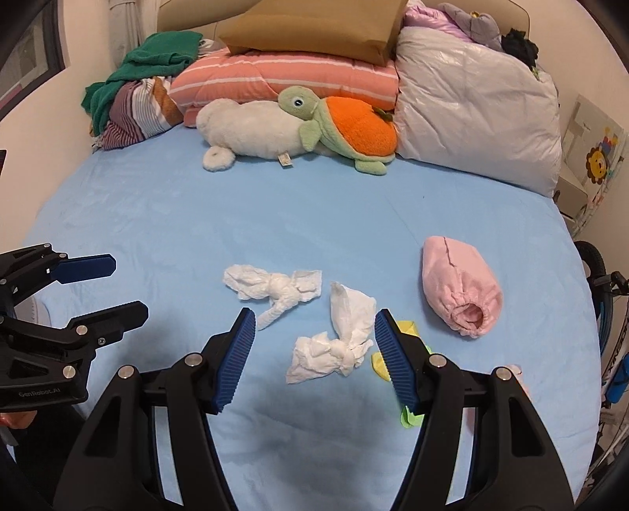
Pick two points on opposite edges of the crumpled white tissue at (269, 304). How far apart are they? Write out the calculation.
Real size: about 5.9 cm
Edges: (268, 326), (273, 272)
Apparent size = sqrt((273 - 268)^2 + (326 - 272)^2) = 54 px
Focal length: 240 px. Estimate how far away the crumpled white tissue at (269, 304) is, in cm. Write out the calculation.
Depth = focal length * real size / apparent size = 240 * 5.9 / 54 = 26.2 cm
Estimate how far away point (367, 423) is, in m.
0.192
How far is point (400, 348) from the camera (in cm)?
8.7
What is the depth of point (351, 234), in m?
0.335
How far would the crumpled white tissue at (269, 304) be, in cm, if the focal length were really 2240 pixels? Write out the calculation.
Depth = focal length * real size / apparent size = 2240 * 5.9 / 54 = 244.7 cm
